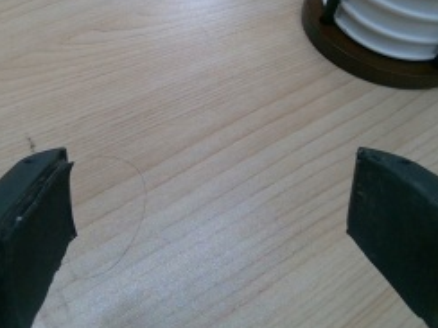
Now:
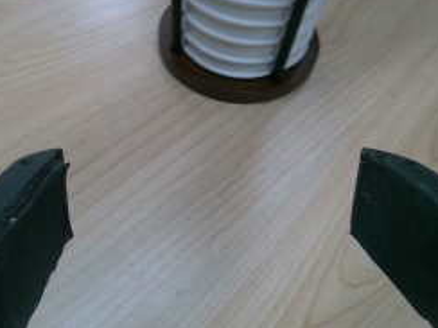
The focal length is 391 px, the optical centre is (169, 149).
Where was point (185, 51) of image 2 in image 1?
[337, 22]
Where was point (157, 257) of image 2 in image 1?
[295, 233]
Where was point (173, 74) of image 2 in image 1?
[316, 47]
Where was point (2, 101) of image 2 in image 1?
[138, 51]
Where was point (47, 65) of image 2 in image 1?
[184, 22]
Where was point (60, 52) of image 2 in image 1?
[197, 11]
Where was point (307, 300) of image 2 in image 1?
out of view
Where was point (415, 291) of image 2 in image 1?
on the gripper
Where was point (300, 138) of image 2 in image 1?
out of view
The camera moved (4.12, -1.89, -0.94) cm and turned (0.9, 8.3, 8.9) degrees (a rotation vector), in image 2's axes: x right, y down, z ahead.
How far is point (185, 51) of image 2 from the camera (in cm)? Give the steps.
Same point in image 1: (337, 22)
Lens distortion: small
Corrected for the turn = (337, 22) rotated by (-0.9, -8.3, -8.9) degrees = (253, 15)
Shift in x = 253 - 185 = 68 px
Pixels from centre = 253 - 169 = 84 px
Depth = (focal length * move right - pixels from centre * move ahead) / shift = (391 * 4.12 - 84 * (-0.94)) / 68 = (1610.92 - (-78.96)) / 68 = 1689.88 / 68 = 24.9 cm
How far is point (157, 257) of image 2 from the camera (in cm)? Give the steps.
Same point in image 1: (295, 233)
Lens distortion: small
Corrected for the turn = (295, 233) rotated by (-0.9, -8.3, -8.9) degrees = (247, 221)
Shift in x = 247 - 157 = 90 px
Pixels from centre = 247 - 169 = 78 px
Depth = (focal length * move right - pixels from centre * move ahead) / shift = (391 * 4.12 - 78 * (-0.94)) / 90 = (1610.92 - (-73.32)) / 90 = 1684.24 / 90 = 18.7 cm
